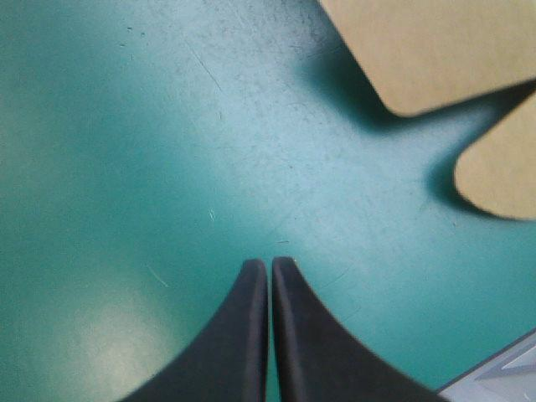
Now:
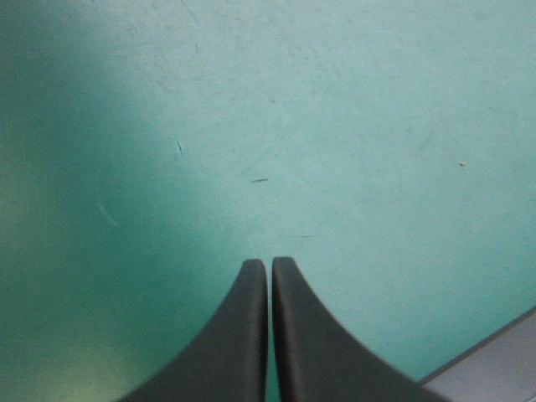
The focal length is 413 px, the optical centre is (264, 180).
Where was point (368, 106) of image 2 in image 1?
[375, 170]
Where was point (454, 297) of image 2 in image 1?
[442, 340]
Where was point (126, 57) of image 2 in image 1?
[157, 126]
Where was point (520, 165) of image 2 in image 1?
[505, 224]
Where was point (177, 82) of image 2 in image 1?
[205, 150]
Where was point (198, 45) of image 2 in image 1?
[221, 112]
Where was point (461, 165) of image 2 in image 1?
[454, 225]
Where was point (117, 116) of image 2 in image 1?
[155, 185]
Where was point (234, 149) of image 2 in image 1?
[258, 213]
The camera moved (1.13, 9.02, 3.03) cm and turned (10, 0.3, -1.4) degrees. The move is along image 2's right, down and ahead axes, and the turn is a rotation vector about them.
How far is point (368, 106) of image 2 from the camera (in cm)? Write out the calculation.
In image 1: (375, 170)
Lens distortion: small
With the camera's turn undone = (375, 170) rotated by (-10, -0.3, 1.4) degrees = (373, 245)
Parallax in y = 245 − 106 = 139 px
Pixels from centre = 245 − 180 = 65 px
Depth = (focal length × move down − pixels from centre × move ahead) / parallax = (413 × 9.02 − 65 × 3.03) / 139 = (3725.26 − 196.95) / 139 = 3528.31 / 139 = 25.4 cm
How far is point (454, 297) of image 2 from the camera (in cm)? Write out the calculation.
In image 1: (442, 340)
Lens distortion: small
With the camera's turn undone = (442, 340) rotated by (-10, -0.3, 1.4) degrees = (450, 434)
Parallax in y = 434 − 297 = 137 px
Pixels from centre = 434 − 180 = 254 px
Depth = (focal length × move down − pixels from centre × move ahead) / parallax = (413 × 9.02 − 254 × 3.03) / 137 = (3725.26 − 769.62) / 137 = 2955.64 / 137 = 21.6 cm
